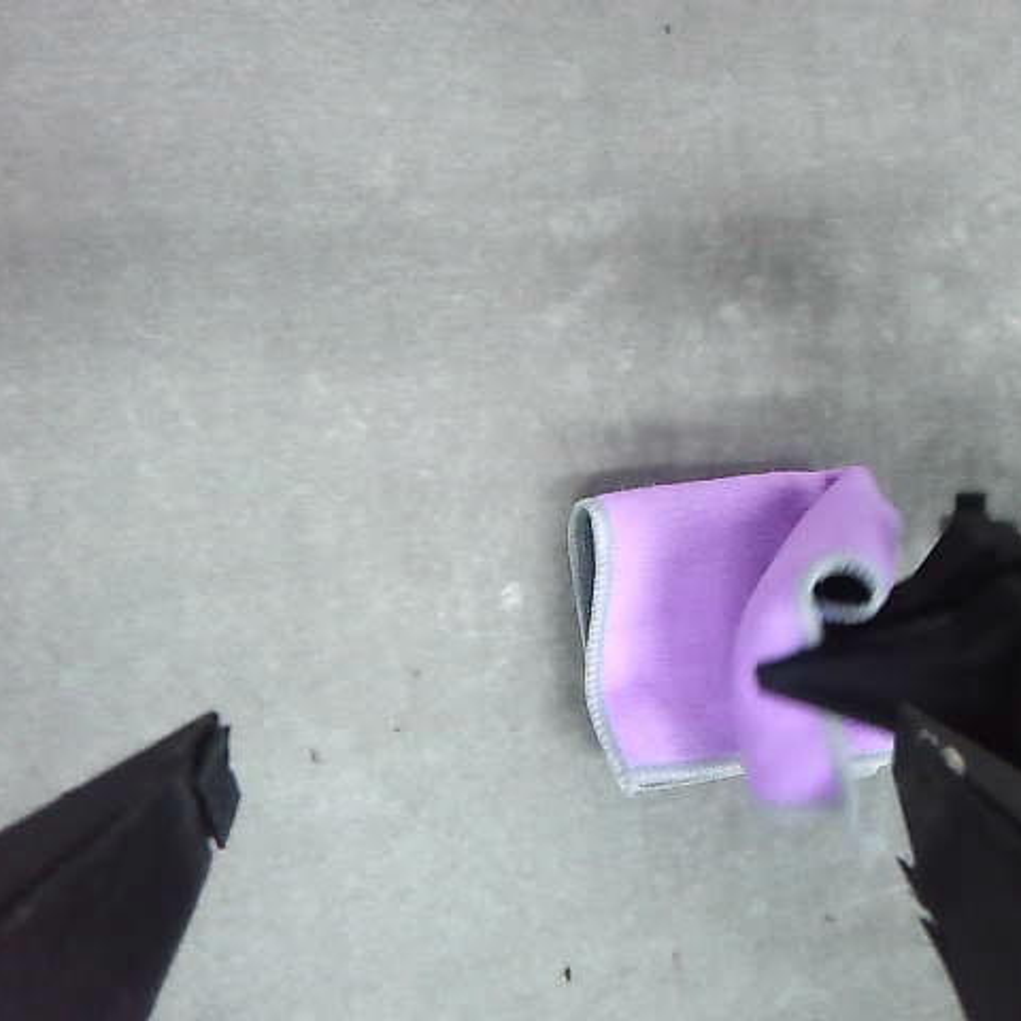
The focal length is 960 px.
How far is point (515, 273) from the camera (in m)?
0.360
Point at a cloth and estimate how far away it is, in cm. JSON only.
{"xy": [713, 579], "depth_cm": 35.5}
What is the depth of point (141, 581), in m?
0.312
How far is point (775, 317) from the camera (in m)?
0.397
